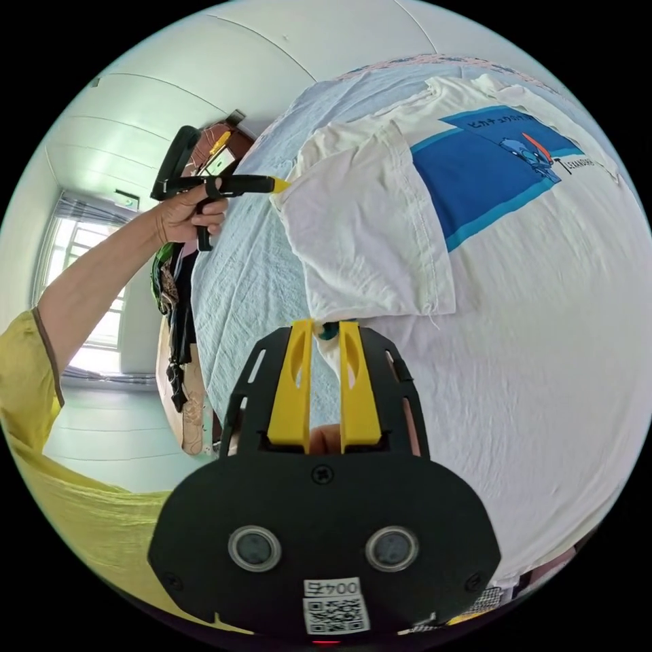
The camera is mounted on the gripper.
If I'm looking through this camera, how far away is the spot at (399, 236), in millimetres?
149 mm
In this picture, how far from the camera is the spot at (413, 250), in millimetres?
141 mm
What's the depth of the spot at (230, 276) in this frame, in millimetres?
319 mm
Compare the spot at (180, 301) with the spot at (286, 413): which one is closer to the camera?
the spot at (286, 413)
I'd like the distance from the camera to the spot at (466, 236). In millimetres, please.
116 mm
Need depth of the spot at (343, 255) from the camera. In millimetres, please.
172 mm
